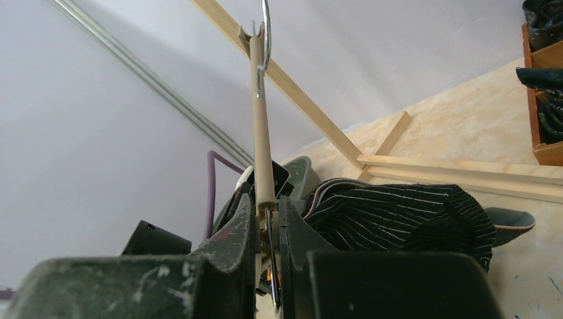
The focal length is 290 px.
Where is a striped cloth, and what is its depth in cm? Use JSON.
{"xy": [370, 217], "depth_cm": 17.9}
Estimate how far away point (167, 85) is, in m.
0.897
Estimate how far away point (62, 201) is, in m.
0.681
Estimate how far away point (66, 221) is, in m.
0.676
